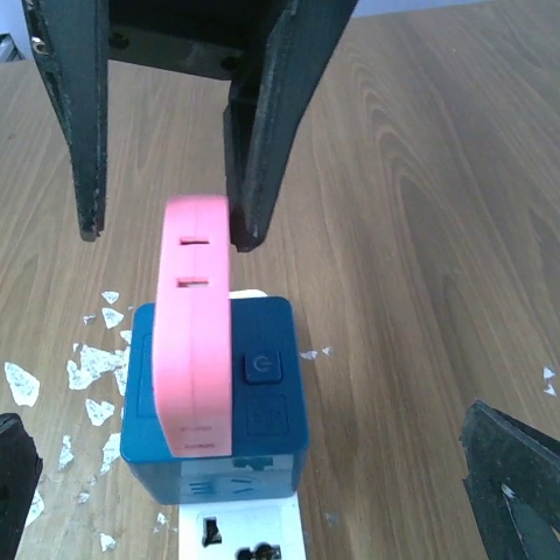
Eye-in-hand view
Measured along the approach axis, the fingertips are short of the blue cube socket at (274, 350) by 5.9 centimetres.
Centering the tool tip on the blue cube socket at (274, 350) calls for a sideways translation of 0.9 centimetres to the right.
